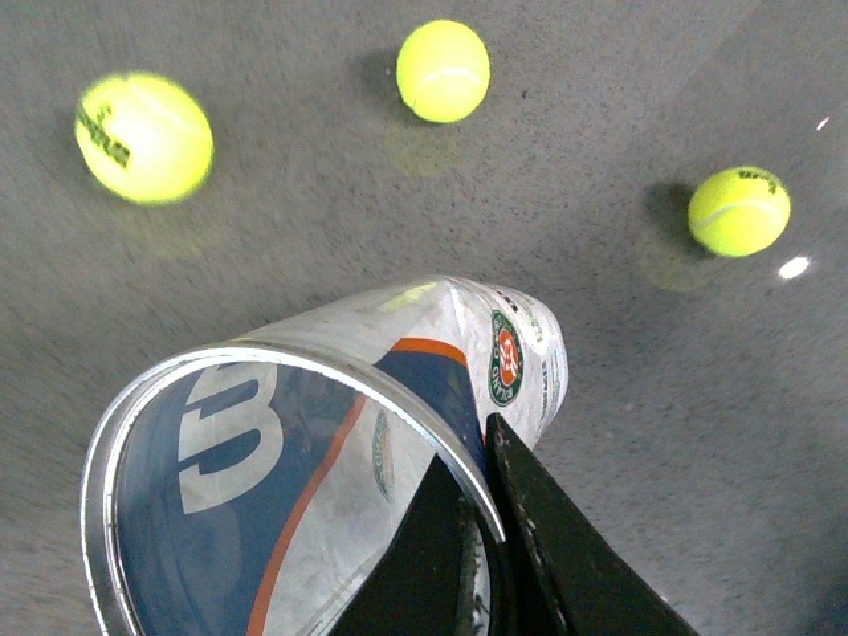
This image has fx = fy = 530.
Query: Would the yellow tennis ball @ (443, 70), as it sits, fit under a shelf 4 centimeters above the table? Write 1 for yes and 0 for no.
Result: 0
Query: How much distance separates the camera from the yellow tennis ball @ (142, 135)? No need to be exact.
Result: 27 centimeters
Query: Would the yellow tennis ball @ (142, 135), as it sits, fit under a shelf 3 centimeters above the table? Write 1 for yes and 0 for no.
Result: 0
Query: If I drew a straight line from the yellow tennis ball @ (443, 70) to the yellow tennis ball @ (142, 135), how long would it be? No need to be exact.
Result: 19 centimeters
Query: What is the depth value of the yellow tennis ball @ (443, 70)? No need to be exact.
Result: 35 centimeters
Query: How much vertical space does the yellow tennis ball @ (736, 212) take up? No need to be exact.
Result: 6 centimeters
